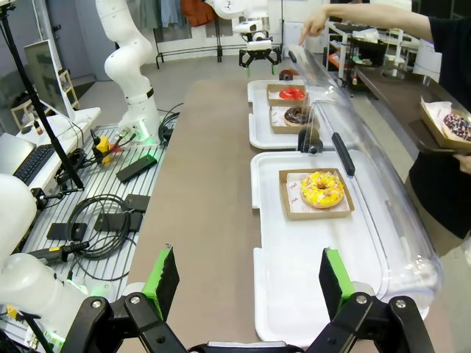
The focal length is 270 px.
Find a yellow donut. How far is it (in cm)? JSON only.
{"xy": [322, 191], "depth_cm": 54.7}
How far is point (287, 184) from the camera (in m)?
0.596
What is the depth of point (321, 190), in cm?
55.2
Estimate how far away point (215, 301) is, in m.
0.425
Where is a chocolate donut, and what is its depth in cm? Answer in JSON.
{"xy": [296, 117], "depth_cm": 78.4}
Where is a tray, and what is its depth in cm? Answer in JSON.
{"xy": [291, 315], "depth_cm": 38.7}
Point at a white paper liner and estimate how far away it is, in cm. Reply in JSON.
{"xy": [298, 206], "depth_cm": 55.7}
